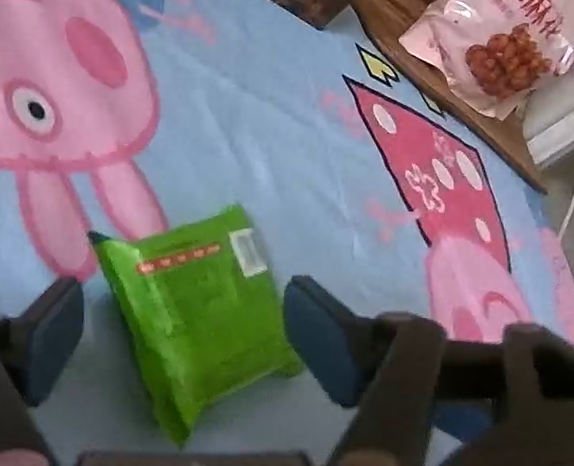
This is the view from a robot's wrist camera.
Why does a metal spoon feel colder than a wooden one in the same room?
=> Metal conducts heat away from your hand faster than wood does.
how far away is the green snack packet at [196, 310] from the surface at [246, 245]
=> about 3.2 centimeters
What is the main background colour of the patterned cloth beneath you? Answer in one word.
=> Blue
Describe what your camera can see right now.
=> A shiny green packet lies on a blue cloth printed with pink cartoon characters, with dark gripper fingers at the bottom of the view. Near the top right, a clear and pink bag holding reddish-brown pieces rests by a wooden edge.
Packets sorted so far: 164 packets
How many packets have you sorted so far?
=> 164 packets so far.
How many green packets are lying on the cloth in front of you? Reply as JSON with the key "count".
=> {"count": 1}
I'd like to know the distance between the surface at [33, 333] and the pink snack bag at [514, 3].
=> about 53.7 centimeters
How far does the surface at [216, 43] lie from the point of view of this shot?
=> about 29.9 centimeters
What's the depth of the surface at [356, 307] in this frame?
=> about 27.9 centimeters
